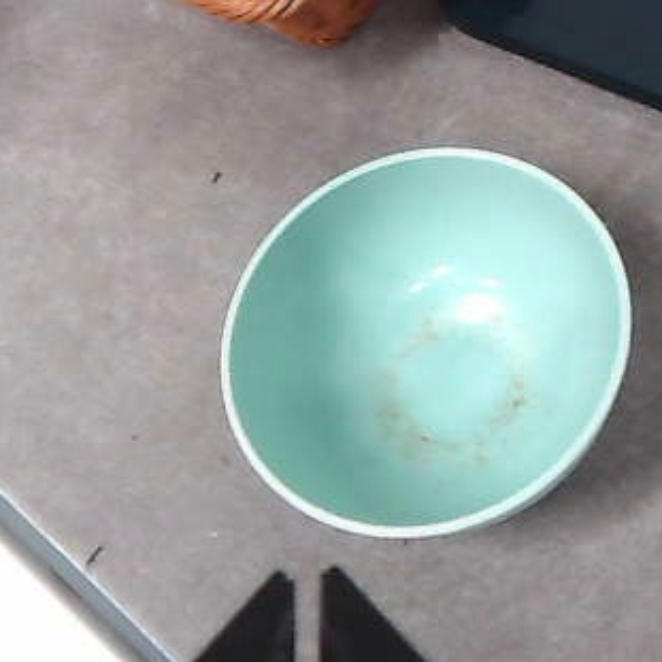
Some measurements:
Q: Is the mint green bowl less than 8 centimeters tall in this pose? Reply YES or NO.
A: YES
